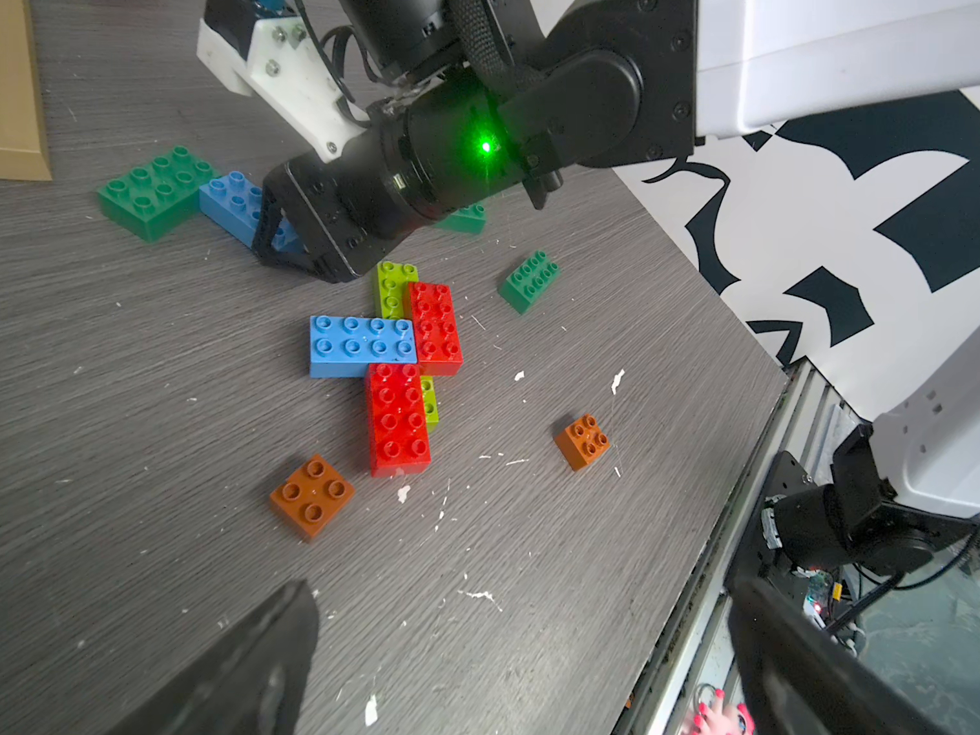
Operator: Which side of the photo is the orange-brown square brick at [316, 492] not on, right or left?
Robot: right
Operator: Are both of these false from the camera's view: 'the red lego brick at [394, 382] is right of the gripper' and 'the gripper is left of the red lego brick at [394, 382]'?
Robot: yes
